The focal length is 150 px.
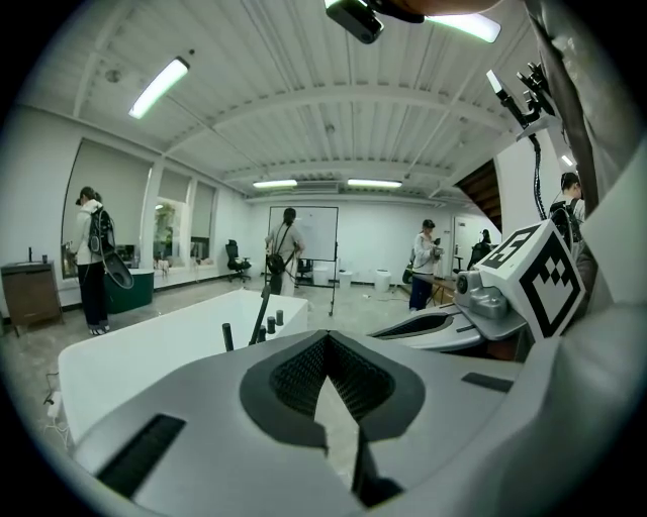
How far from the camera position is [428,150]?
6.898ft

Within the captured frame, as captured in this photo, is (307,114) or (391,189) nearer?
(307,114)

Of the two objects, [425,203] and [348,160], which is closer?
[348,160]

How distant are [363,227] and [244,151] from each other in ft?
11.564

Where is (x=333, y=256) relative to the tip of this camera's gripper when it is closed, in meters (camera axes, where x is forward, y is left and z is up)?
(2.348, -0.117, 0.039)

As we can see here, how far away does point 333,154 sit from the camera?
8.853 ft

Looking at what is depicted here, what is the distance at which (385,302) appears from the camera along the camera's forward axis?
9.640 feet

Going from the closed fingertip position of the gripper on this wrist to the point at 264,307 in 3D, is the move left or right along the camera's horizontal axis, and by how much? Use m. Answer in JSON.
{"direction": "left", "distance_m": 0.251}

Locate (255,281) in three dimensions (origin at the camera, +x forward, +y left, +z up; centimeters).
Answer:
(397.9, 193.6, -69.7)

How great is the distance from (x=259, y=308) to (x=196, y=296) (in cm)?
221.6

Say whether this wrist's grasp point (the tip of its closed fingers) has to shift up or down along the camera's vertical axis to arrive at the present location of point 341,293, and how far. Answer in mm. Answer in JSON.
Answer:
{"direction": "down", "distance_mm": 808}

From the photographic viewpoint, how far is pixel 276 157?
279.2 cm

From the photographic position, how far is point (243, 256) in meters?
4.816

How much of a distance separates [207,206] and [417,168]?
16.617 ft

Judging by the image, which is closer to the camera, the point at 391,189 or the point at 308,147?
the point at 308,147

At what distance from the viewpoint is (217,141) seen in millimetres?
2050

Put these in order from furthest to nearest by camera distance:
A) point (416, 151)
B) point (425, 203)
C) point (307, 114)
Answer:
point (425, 203)
point (416, 151)
point (307, 114)

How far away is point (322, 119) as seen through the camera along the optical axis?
69.34 inches

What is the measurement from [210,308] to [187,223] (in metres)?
3.141

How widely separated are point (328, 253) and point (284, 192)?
2.881m

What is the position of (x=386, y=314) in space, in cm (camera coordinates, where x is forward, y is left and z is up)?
(236.5, -102.5, -98.1)

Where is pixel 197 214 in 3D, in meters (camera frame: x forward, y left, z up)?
(3.089, 3.178, 1.037)

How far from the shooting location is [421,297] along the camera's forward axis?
2115 millimetres

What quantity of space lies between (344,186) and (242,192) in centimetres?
327.6

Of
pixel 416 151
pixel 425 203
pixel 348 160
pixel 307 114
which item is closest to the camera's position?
pixel 307 114

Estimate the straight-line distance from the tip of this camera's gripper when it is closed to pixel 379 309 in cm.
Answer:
281.1

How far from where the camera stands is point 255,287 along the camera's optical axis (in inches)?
137.01
